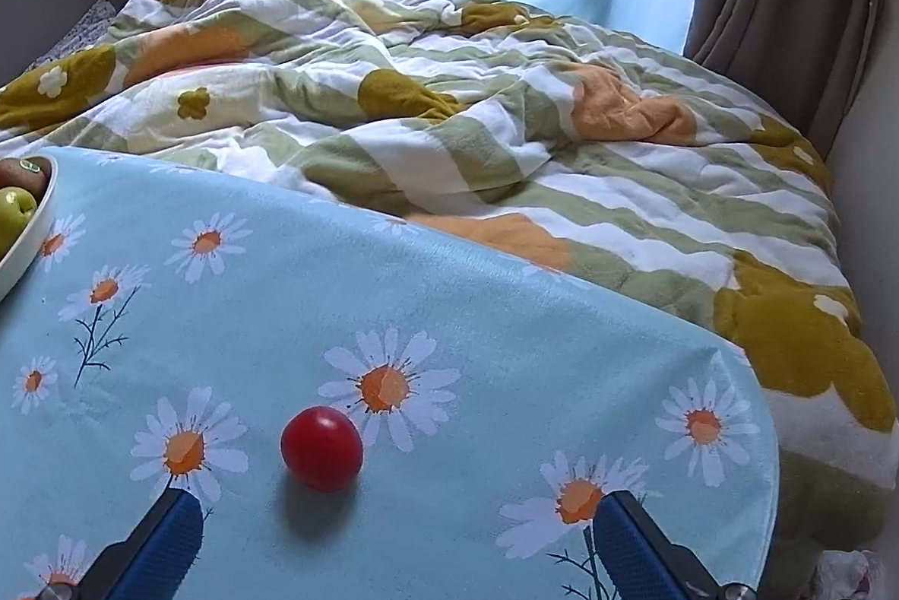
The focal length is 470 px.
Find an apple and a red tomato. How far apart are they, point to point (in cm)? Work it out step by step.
Apple: at (6, 213), depth ~ 24.1 cm
Red tomato: at (323, 446), depth ~ 17.2 cm
Gap across the image ~ 29.4 cm
Depth gap = 24.1 - 17.2 = 6.9 cm
Distance = sqrt(gap across the image**2 + depth gap**2) = sqrt(29.4**2 + 6.9**2) = 30.2 cm
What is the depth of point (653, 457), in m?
0.182
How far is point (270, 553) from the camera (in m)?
0.175
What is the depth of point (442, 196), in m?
0.496
